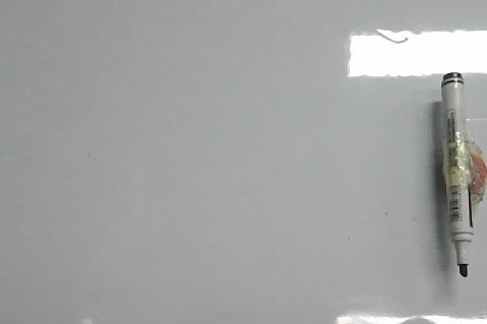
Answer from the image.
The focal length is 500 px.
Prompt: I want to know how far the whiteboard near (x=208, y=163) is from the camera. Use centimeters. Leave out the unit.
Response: 34.8

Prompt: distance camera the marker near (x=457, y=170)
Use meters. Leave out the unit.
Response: 0.320

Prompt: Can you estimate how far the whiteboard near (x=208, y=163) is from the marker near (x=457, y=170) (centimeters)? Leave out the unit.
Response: 16.6

